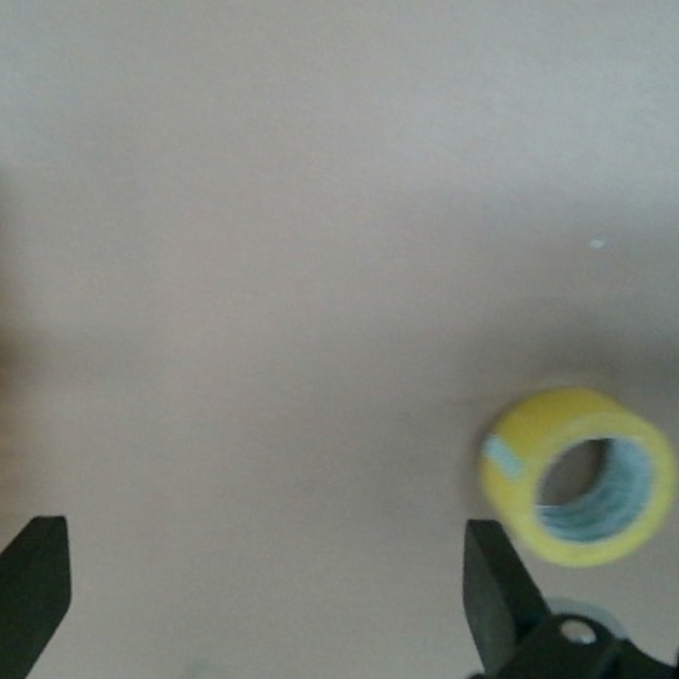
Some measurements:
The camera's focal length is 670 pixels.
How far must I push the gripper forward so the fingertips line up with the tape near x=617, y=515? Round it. Roughly 10 in ahead of the tips.
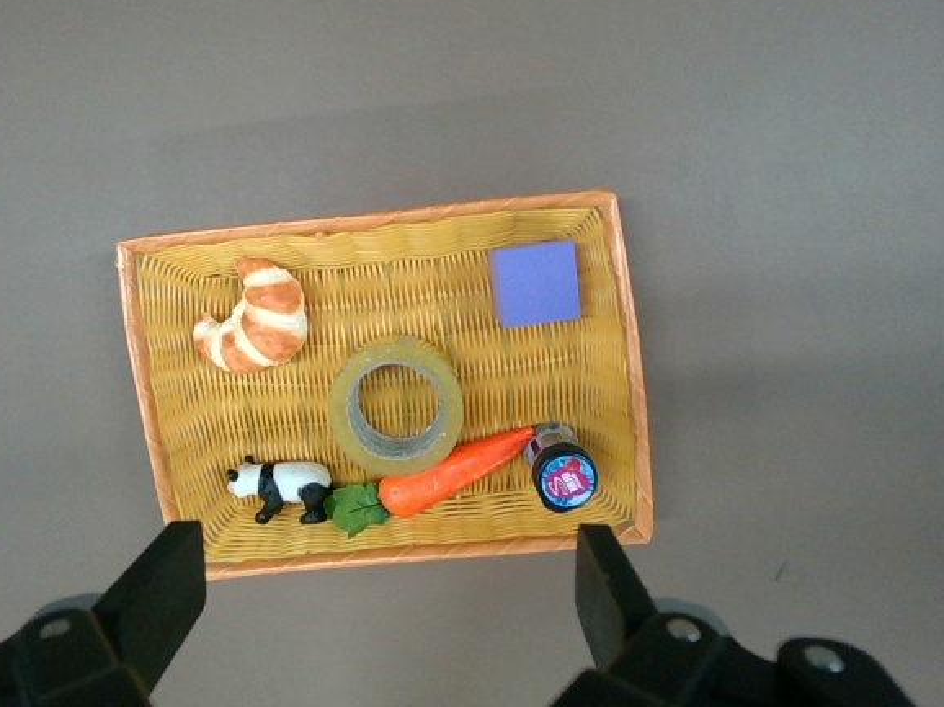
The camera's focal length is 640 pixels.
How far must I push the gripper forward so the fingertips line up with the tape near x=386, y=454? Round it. Roughly 14 in ahead of the tips.
